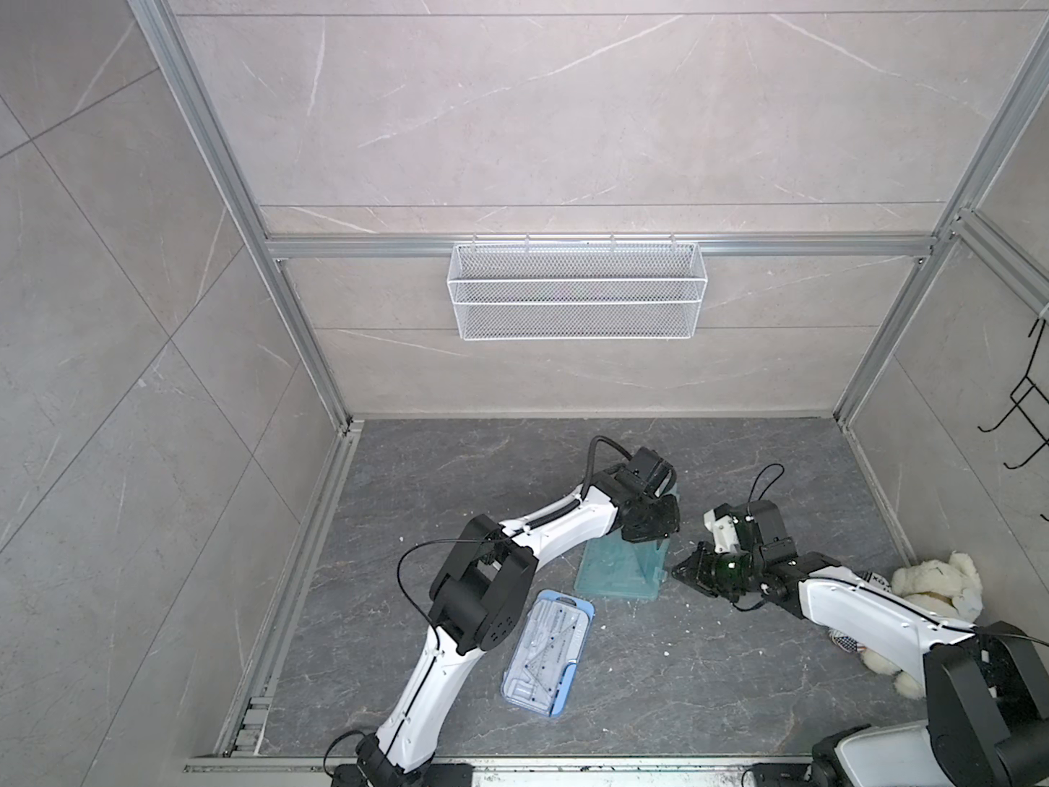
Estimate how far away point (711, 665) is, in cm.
86.8
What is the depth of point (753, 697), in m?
0.842
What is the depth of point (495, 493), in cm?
109.7
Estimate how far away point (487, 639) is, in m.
0.568
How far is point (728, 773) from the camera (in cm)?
77.6
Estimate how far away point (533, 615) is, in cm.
90.1
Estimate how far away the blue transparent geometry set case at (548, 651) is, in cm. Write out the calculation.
True size ≈ 20.3 cm
Edge pixels: (525, 709), (570, 593)
Size in pixels = √((570 − 525)² + (709 − 593)²) = 124 px
Focal length ≈ 530 px
Depth = focal length × true size / size in pixels = 530 × 20.3 / 124 = 86.8 cm
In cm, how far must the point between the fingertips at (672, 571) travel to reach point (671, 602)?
8.1
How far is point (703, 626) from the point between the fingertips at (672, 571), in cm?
11.7
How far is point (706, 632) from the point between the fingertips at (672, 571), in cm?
12.5
